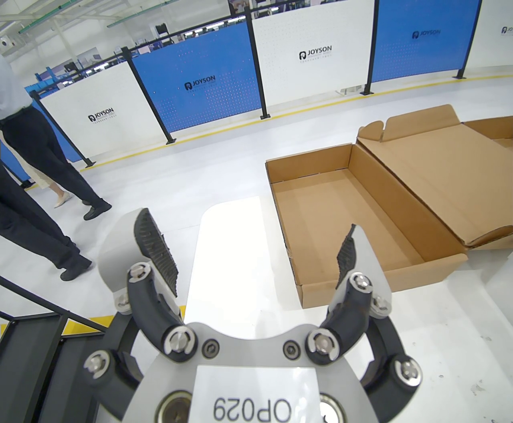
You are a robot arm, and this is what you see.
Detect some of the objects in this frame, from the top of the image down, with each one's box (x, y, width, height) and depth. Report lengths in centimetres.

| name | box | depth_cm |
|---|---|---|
| white barrier panel | [253, 0, 121, 105] | 222.1 |
| black barrier post | [360, 0, 19, 95] | 248.6 |
| black barrier post | [244, 6, 27, 114] | 258.4 |
| blue barrier panel | [133, 22, 128, 111] | 227.8 |
| black barrier post | [121, 46, 55, 99] | 204.2 |
| white barrier panel | [41, 62, 125, 95] | 236.3 |
| blue barrier panel | [32, 95, 49, 67] | 266.7 |
| open cardboard box | [266, 144, 201, 164] | 43.1 |

